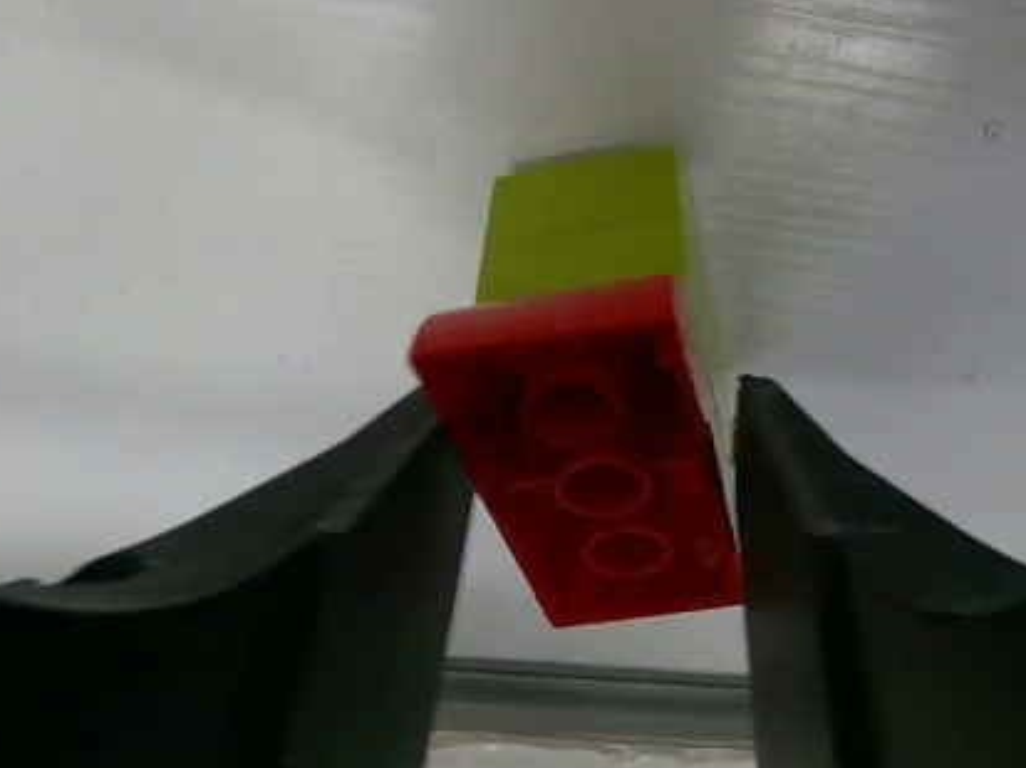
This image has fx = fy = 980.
(1) If the gripper traveled in a straight line from the camera to each object, which trip would be longer, the grey strip or the yellow-green lego at x=598, y=219? Answer in JSON.
Solution: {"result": "the grey strip"}
(2) Towing the red lego at x=566, y=397 and the grey strip away from the lens together, is the grey strip the trailing one? Answer in JSON.
Solution: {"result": "no"}
